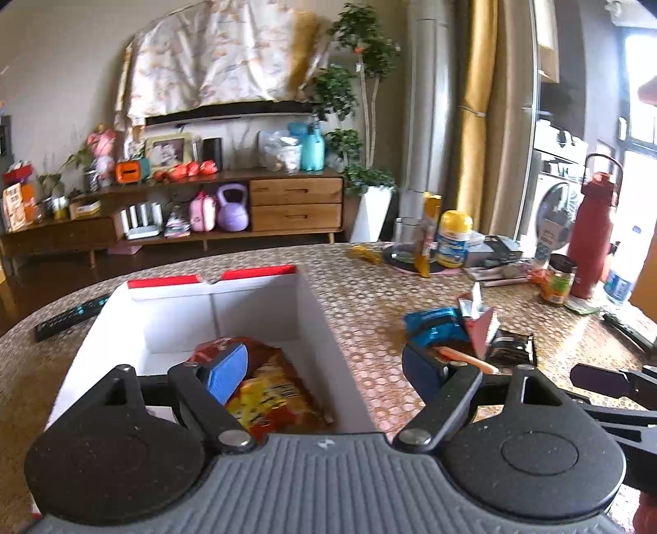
depth of the point at (218, 415)
=> 0.07 metres
The point at (440, 151) or the point at (545, 249): which one is farther away from the camera?
=> the point at (440, 151)
For the log: distance between the point at (336, 213) and the point at (137, 99)?
=> 1.34 metres
Is the point at (137, 99) out past 3.1 metres from the camera? (yes/no)
=> no
If I'm looking through this camera, how far away is the point at (336, 213)?
=> 1.65 metres
What's the distance from my viewpoint to the point at (279, 97)?
=> 1.50 metres
